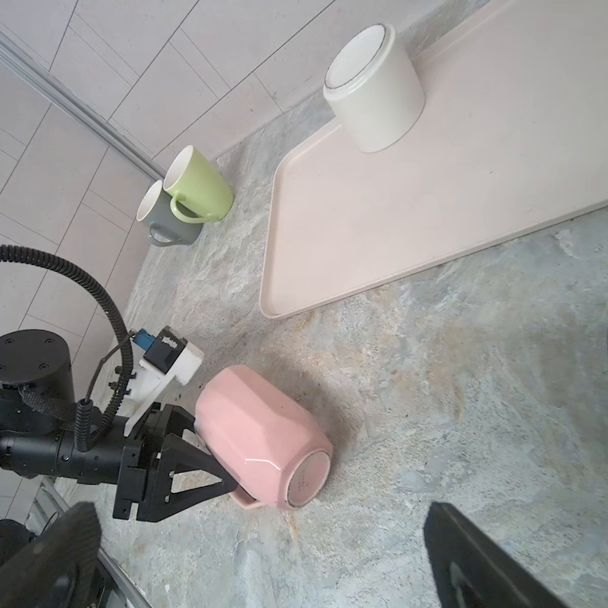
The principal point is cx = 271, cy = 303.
Roughly where is the pink mug relative to the camera, in metres? Use x right, y up, z forward for the axes and give x, y, z.
(0.005, -0.087, 0.266)

